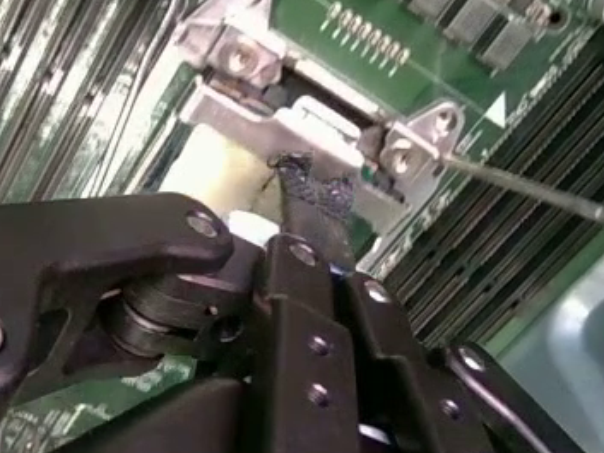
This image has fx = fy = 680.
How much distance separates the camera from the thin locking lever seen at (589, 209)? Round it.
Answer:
5 inches.
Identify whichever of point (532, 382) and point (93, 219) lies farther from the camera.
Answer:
Point (532, 382).
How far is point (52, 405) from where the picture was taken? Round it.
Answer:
8 inches.
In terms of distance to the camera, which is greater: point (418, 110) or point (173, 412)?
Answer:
Point (418, 110).
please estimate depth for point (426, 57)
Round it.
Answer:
6 inches.
